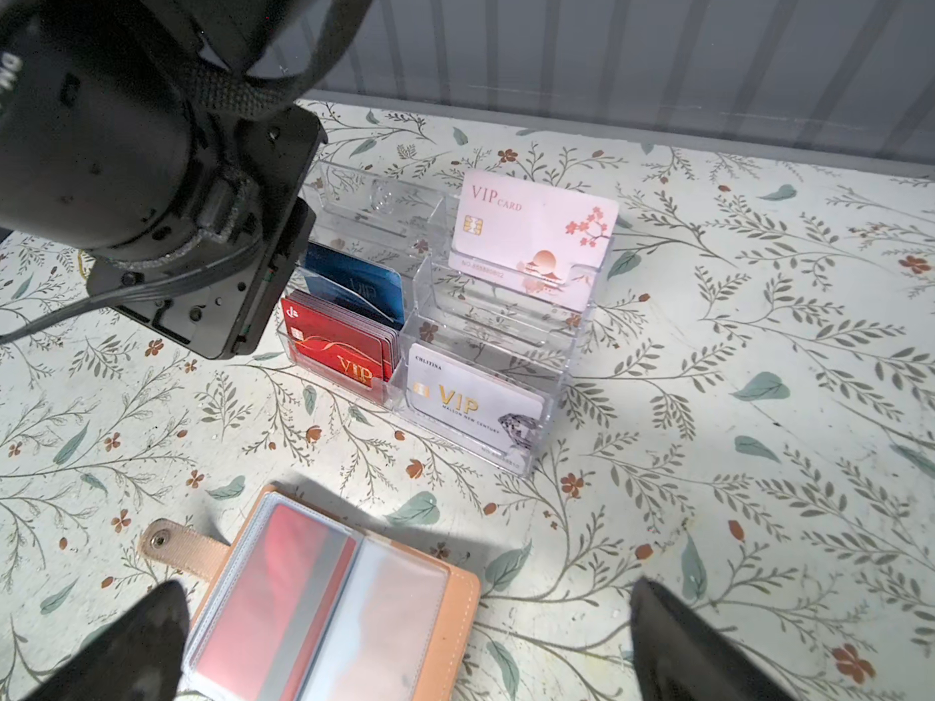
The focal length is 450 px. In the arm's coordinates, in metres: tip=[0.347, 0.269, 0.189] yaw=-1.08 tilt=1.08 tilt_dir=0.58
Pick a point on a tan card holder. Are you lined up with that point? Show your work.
Tan card holder: pixel (445, 625)
Spot straight below the gripper: (457, 647)
Error right in the picture: about -0.005 m
Error up in the picture: about 0.008 m
Picture right, in the arm's axes = (cos(yaw), sin(yaw)) = (cos(-1.08), sin(-1.08)) = (0.471, -0.882)
Picture up, in the arm's axes = (-sin(yaw), cos(yaw)) = (0.882, 0.471)
Move = error right * picture right + error up * picture up = -0.005 * (0.471, -0.882) + 0.008 * (0.882, 0.471) = (0.005, 0.008) m
New position = tip + move = (0.347, 0.269) + (0.005, 0.008) = (0.352, 0.277) m
Length of the move = sqrt(0.005^2 + 0.008^2) = 0.009 m
Lined up (within 0.02 m)? 0.009 < 0.02, so yes
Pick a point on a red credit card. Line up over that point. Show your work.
Red credit card: pixel (279, 612)
Spot straight below the gripper: (457, 647)
Error right in the picture: about -0.095 m
Error up in the picture: about 0.018 m
Picture right, in the arm's axes = (cos(yaw), sin(yaw)) = (cos(-1.08), sin(-1.08)) = (0.471, -0.882)
Picture up, in the arm's axes = (-sin(yaw), cos(yaw)) = (0.882, 0.471)
Move = error right * picture right + error up * picture up = -0.095 * (0.471, -0.882) + 0.018 * (0.882, 0.471) = (-0.029, 0.092) m
New position = tip + move = (0.347, 0.269) + (-0.029, 0.092) = (0.318, 0.361) m
Length of the move = sqrt((-0.029)^2 + 0.092^2) = 0.096 m
Already lined up (within 0.02 m)? 0.096 >= 0.02, so no
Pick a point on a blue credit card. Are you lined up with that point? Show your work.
Blue credit card: pixel (355, 285)
Spot straight below the gripper: (457, 647)
Error right in the picture: about -0.049 m
Error up in the picture: about 0.187 m
Picture right, in the arm's axes = (cos(yaw), sin(yaw)) = (cos(-1.08), sin(-1.08)) = (0.471, -0.882)
Picture up, in the arm's axes = (-sin(yaw), cos(yaw)) = (0.882, 0.471)
Move = error right * picture right + error up * picture up = -0.049 * (0.471, -0.882) + 0.187 * (0.882, 0.471) = (0.142, 0.131) m
New position = tip + move = (0.347, 0.269) + (0.142, 0.131) = (0.489, 0.400) m
Length of the move = sqrt(0.142^2 + 0.131^2) = 0.193 m
Lined up (within 0.02 m)? 0.193 >= 0.02, so no
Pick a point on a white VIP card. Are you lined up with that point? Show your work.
White VIP card: pixel (472, 399)
Spot straight below the gripper: (457, 647)
Error right in the picture: about 0.018 m
Error up in the picture: about 0.119 m
Picture right, in the arm's axes = (cos(yaw), sin(yaw)) = (cos(-1.08), sin(-1.08)) = (0.471, -0.882)
Picture up, in the arm's axes = (-sin(yaw), cos(yaw)) = (0.882, 0.471)
Move = error right * picture right + error up * picture up = 0.018 * (0.471, -0.882) + 0.119 * (0.882, 0.471) = (0.113, 0.040) m
New position = tip + move = (0.347, 0.269) + (0.113, 0.040) = (0.460, 0.309) m
Length of the move = sqrt(0.113^2 + 0.040^2) = 0.120 m
Lined up (within 0.02 m)? 0.120 >= 0.02, so no
